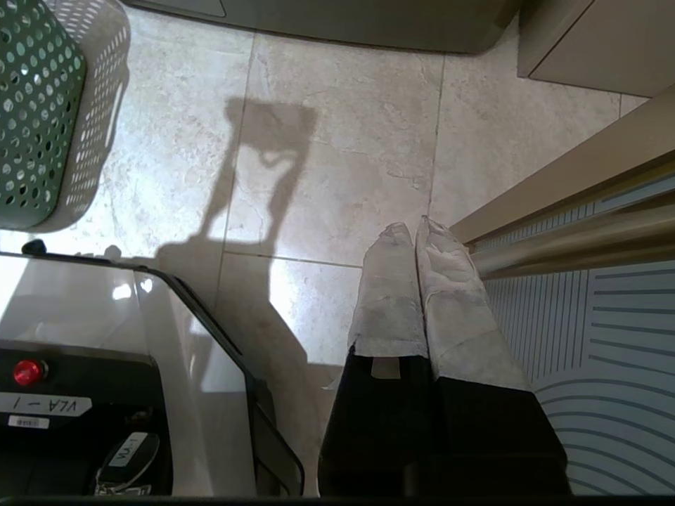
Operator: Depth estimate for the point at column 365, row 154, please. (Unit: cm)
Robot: 77.5
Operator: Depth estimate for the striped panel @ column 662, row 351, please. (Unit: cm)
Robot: 24.1
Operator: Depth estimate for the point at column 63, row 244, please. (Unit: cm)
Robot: 76.4
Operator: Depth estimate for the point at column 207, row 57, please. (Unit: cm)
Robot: 79.0
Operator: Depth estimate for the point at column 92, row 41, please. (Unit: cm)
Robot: 79.1
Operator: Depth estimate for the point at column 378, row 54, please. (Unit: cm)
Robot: 78.9
